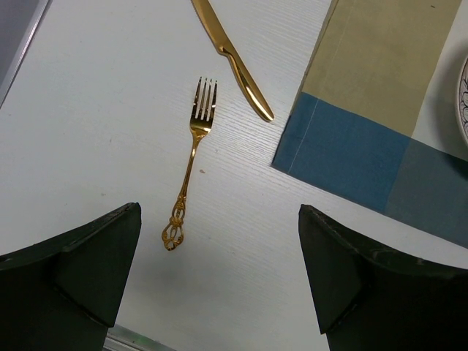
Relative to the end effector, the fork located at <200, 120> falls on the left.
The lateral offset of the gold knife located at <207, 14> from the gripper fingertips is 2 cm to the left.
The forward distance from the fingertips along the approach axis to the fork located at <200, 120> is 19 cm.
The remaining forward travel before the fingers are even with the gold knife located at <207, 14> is 29 cm.
